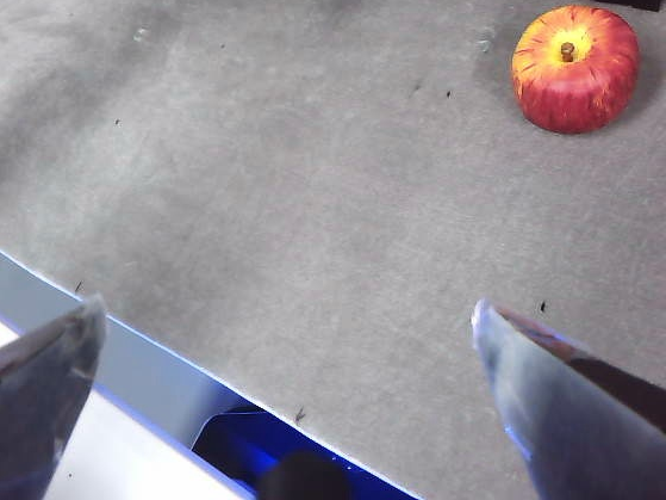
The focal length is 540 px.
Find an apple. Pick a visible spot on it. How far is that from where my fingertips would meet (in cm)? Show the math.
Where the fingertips would meet: pixel (293, 315), depth ≈ 13.4 cm
Apple: pixel (573, 67), depth ≈ 30.6 cm
Forward = object depth - fingertip depth = 30.6 - 13.4 = 17.2 cm
Right of the fingertips ≈ 15.8 cm
Down from the fingertips ≈ -10.8 cm
Straight-line distance = sqrt(forward^2 + right^2 + down^2) = sqrt(17.2^2 + 15.8^2 + (-10.8)^2) = 25.7 cm
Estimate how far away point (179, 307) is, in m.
0.407
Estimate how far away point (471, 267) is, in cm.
34.4
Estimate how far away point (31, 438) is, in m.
0.098
